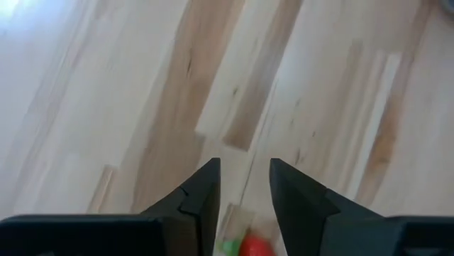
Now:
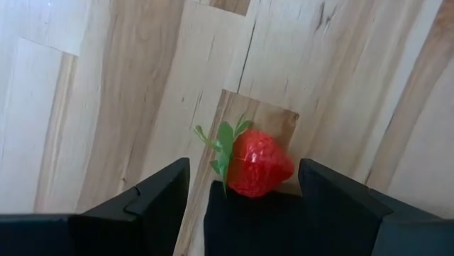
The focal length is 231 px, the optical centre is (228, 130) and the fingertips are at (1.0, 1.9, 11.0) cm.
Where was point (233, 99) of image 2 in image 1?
[237, 210]
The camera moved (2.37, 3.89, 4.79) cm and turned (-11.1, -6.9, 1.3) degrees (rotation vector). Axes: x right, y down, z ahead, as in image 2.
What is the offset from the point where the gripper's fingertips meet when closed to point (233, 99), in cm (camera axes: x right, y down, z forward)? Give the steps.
Match in image 1: (237, 210)
Lens distortion: small
With the camera's turn undone = (237, 210) rotated by (11.1, 6.9, -1.3) degrees = (265, 163)
Shift in y = 163 − 99 = 64 px
Pixels from centre = 163 − 130 = 33 px
Depth = (focal length × move down − pixels from centre × move ahead) ÷ shift = (231 × 3.89 − 33 × 4.79) ÷ 64 = (898.59 − 158.07) ÷ 64 = 740.52 ÷ 64 = 11.6 cm
Right of the camera = (x − centre x) × depth ÷ focal length = (233 − 228) × 11.6 ÷ 231 = 0.3 cm
Down from the camera = (y − centre y) × depth ÷ focal length = (99 − 130) × 11.6 ÷ 231 = -1.6 cm
From the fingertips = (right, down, depth) − fingertips = (0.3, -1.6, 11.6) − (1.0, 1.9, 11.0) = (-0.7, -3.5, 0.6) cm
Between the fingers? no
